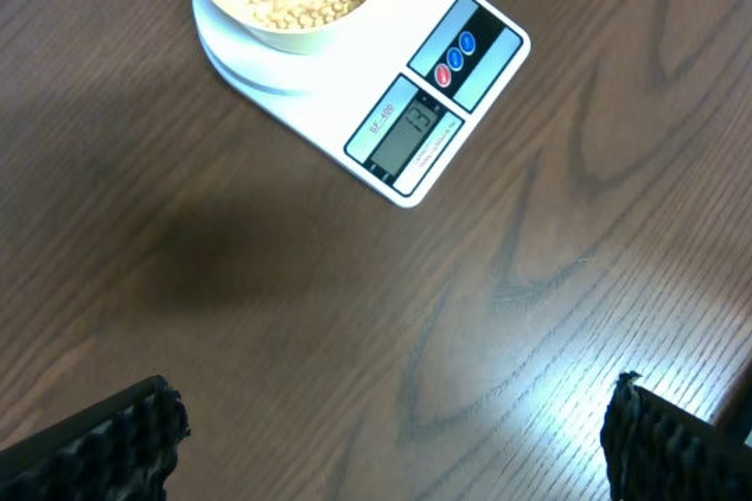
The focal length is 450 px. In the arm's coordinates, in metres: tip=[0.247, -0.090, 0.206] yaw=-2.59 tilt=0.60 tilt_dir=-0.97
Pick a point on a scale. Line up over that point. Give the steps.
Scale: pixel (387, 98)
Where the gripper would land: (405, 343)
Offset right in the picture ≈ -0.013 m
Offset up in the picture ≈ 0.163 m
Picture right, in the arm's axes = (cos(yaw), sin(yaw)) = (cos(-2.59), sin(-2.59)) = (-0.852, -0.524)
Picture up, in the arm's axes = (-sin(yaw), cos(yaw)) = (0.524, -0.852)
Move = offset right · picture right + offset up · picture up = -0.013 · (-0.852, -0.524) + 0.163 · (0.524, -0.852) = (0.096, -0.132) m
New position = tip + move = (0.247, -0.090) + (0.096, -0.132) = (0.343, -0.222) m
Length of the move = √(0.096² + (-0.132)²) = 0.163 m
Already lined up (within 0.02 m)? 0.163 ≥ 0.02, so no
